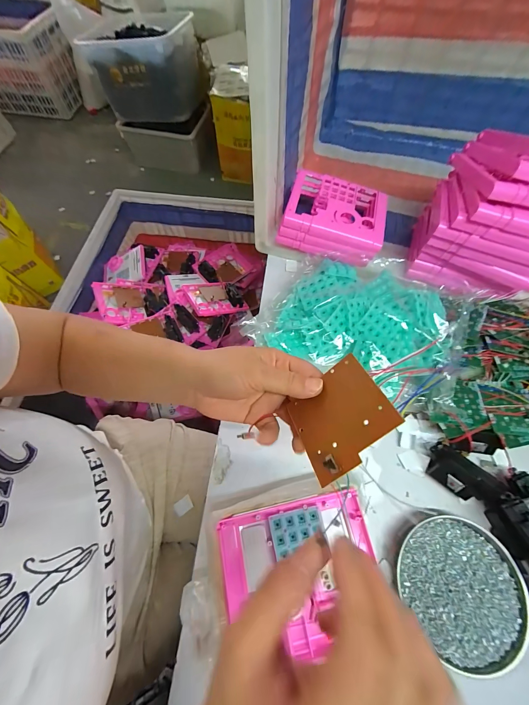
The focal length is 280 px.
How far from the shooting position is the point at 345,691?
0.101m

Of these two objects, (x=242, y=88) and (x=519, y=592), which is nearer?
(x=519, y=592)

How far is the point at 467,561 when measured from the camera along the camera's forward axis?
12.90 inches

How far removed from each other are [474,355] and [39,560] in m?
0.518

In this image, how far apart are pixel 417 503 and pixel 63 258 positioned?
175.3 cm

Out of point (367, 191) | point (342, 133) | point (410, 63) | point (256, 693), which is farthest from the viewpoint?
point (342, 133)

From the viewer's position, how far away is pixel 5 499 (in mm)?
172

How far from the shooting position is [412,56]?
536mm

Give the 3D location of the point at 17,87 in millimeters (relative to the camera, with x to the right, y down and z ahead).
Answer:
(-1583, -1703, 1779)

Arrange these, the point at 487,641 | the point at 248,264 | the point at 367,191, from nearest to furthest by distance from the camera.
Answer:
the point at 487,641
the point at 367,191
the point at 248,264

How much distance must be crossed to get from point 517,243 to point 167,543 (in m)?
0.662

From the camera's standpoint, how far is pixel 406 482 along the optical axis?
36.8 centimetres

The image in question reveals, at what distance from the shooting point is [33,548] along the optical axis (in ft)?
0.579

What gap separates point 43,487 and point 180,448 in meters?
0.271

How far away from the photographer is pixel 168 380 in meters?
0.259

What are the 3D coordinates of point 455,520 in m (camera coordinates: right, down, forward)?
(0.235, 0.206, 0.340)

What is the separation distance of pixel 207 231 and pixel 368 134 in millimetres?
626

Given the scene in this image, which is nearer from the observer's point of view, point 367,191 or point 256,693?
point 256,693

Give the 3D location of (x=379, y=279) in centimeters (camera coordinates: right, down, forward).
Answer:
(18.4, -11.6, 44.3)

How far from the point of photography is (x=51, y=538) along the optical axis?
0.188m

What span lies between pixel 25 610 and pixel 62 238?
5.830ft

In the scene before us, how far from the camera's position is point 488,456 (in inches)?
14.86

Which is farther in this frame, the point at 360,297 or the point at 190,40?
the point at 190,40
